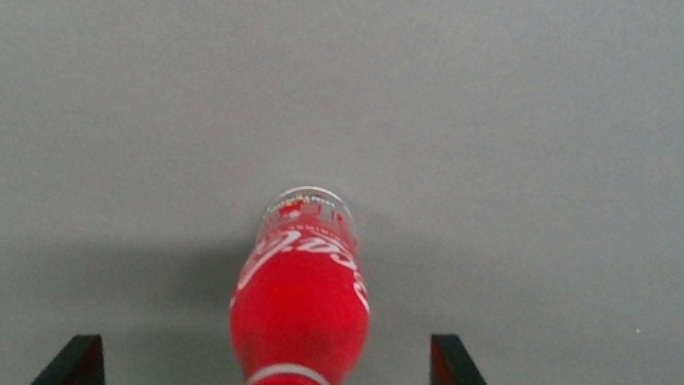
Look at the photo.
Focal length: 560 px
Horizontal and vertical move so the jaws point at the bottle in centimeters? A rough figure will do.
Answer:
Right: 1 centimetre and up: 1 centimetre
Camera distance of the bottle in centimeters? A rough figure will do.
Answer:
17 centimetres
